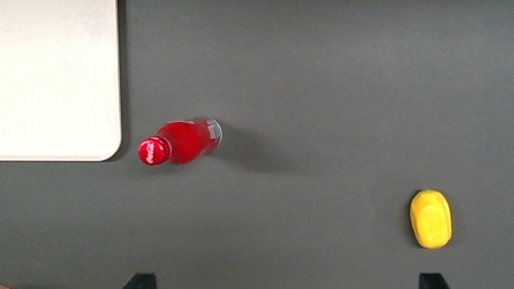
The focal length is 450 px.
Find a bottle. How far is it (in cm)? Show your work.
Location: (181, 141)
Opposite edges: (176, 120), (183, 162)
Size in the image = sqrt((183 - 176)**2 + (162 - 120)**2) = 43 px
Actual size ~ 5.0 cm
Depth = focal length * actual size / size in the image = 450 * 5.0 / 43 = 52.3 cm
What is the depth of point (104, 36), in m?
0.609
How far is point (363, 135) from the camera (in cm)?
61.2
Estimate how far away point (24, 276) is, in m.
0.637
